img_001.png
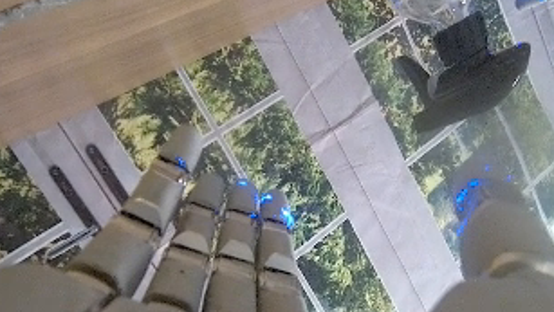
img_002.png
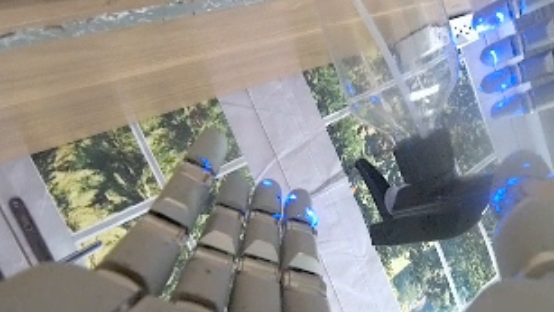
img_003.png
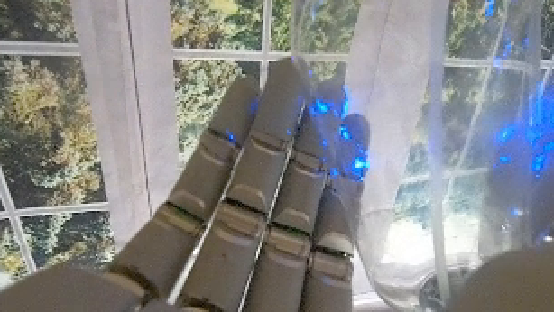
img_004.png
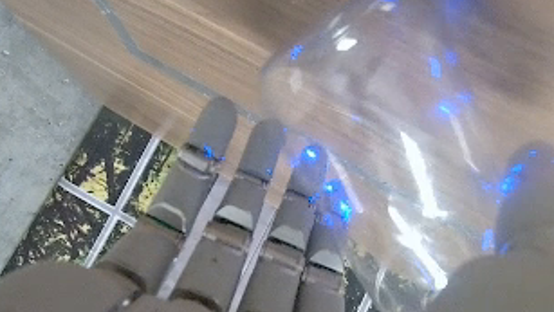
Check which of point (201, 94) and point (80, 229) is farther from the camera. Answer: point (80, 229)
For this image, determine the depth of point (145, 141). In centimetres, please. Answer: 65.5
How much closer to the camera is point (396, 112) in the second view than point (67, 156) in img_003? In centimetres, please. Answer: 31.7
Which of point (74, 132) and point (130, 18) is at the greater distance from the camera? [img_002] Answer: point (74, 132)
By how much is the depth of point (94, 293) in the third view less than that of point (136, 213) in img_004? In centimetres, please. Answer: 54.8
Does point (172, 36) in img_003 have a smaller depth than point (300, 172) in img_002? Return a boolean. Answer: True
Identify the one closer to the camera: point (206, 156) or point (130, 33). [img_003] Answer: point (206, 156)
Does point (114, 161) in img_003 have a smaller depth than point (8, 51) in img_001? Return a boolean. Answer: False
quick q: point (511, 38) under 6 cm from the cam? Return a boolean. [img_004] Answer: False
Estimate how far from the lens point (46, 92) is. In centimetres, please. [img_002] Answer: 31.1
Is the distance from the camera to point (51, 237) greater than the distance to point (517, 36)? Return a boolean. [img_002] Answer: True
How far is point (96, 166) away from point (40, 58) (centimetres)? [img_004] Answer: 15.5
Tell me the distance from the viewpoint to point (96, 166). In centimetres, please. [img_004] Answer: 65.3
